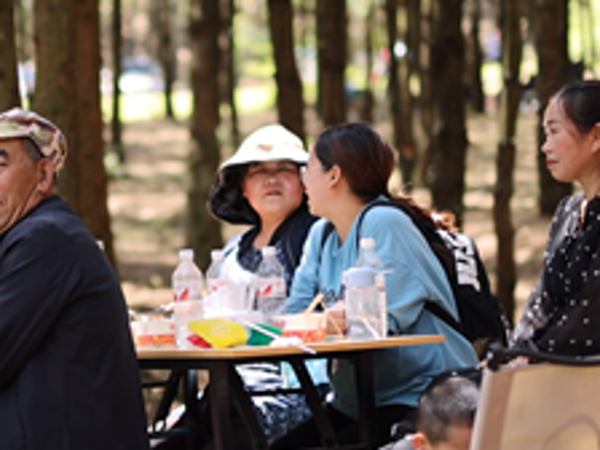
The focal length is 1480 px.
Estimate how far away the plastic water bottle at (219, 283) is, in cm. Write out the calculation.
Edges: (215, 250), (219, 315)
Physical span ~ 26.1 cm
Apparent span = sqrt((219 - 215)**2 + (315 - 250)**2) = 65 px
Distance = focal length * physical span / apparent span = 1480 * 26.1 / 65 = 594.3 cm
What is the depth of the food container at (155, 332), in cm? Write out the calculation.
Edges: (131, 331), (174, 331)
Physical span ~ 15.5 cm
Apparent span = 174 - 131 = 43 px
Distance = focal length * physical span / apparent span = 1480 * 15.5 / 43 = 533.5 cm
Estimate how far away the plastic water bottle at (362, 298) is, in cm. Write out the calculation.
Edges: (362, 267), (367, 339)
Physical span ~ 25.1 cm
Apparent span = sqrt((367 - 362)**2 + (339 - 267)**2) = 72 px
Distance = focal length * physical span / apparent span = 1480 * 25.1 / 72 = 515.9 cm
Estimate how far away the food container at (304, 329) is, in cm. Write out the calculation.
Edges: (280, 327), (326, 327)
Physical span ~ 15.5 cm
Apparent span = 326 - 280 = 46 px
Distance = focal length * physical span / apparent span = 1480 * 15.5 / 46 = 498.7 cm
